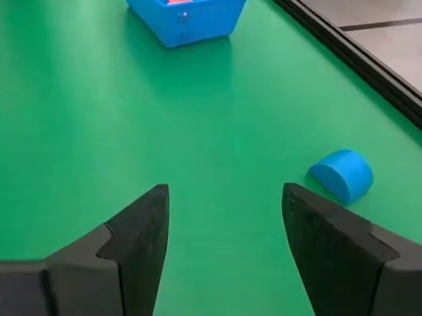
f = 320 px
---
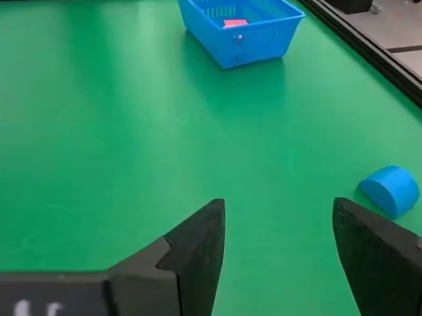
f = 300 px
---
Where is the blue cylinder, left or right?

Right.

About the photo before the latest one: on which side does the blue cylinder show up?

Right.

